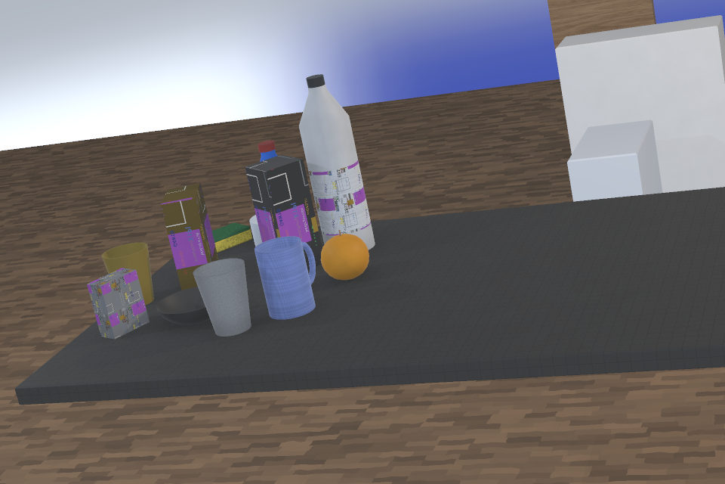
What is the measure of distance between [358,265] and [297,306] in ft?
0.49

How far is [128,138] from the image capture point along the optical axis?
24.732 feet

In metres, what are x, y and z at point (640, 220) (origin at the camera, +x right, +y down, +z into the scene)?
(0.456, -0.035, 2.318)

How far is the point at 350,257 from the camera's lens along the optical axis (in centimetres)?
228.3

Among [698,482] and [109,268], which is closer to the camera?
[109,268]

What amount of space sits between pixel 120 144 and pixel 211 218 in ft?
6.48

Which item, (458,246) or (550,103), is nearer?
(458,246)

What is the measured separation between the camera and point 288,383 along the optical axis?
2.00 meters

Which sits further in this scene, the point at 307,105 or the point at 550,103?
the point at 550,103

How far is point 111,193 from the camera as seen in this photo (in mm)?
6374

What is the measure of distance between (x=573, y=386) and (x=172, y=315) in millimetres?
1460

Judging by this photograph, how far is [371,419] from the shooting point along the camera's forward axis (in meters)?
3.47

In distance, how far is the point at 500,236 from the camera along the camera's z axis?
238.4cm

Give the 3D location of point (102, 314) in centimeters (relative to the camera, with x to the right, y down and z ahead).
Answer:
(-41.8, 11.6, 226.7)

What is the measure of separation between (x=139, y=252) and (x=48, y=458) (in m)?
1.44

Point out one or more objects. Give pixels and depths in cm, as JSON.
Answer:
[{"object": "sponge", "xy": [231, 236], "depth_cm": 263.8}]

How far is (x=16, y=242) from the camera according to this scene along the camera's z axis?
5.86 m

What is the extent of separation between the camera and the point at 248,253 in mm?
2579
